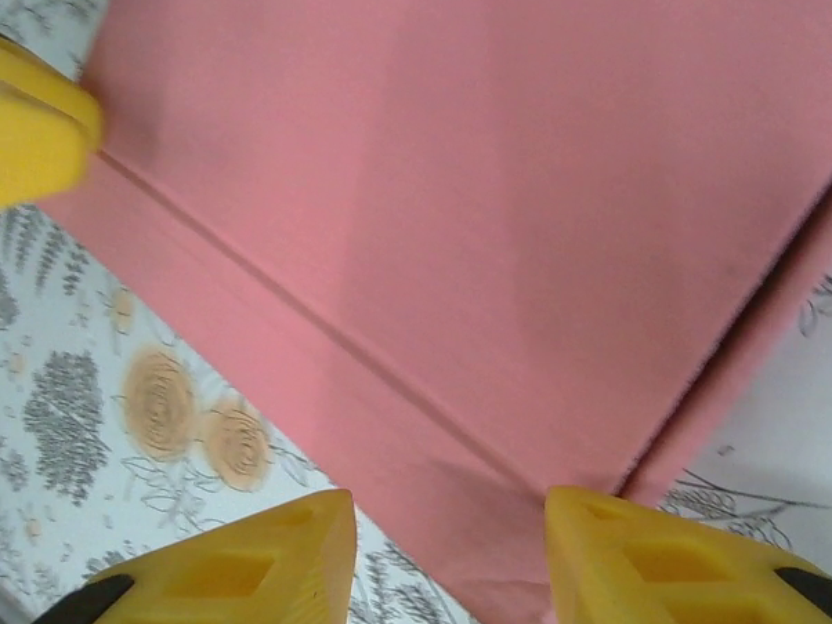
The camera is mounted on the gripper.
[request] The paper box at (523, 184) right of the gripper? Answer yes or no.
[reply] yes
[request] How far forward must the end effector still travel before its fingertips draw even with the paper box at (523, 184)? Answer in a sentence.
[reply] In the pointing direction, the distance still to close between the jaws and the paper box at (523, 184) is 0.034 m.
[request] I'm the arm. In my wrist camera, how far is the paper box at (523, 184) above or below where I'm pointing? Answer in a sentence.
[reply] In the wrist camera image, the vertical offset of the paper box at (523, 184) from the gripper's pointing line is 0.049 m up.
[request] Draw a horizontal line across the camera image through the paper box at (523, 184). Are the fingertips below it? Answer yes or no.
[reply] Yes.
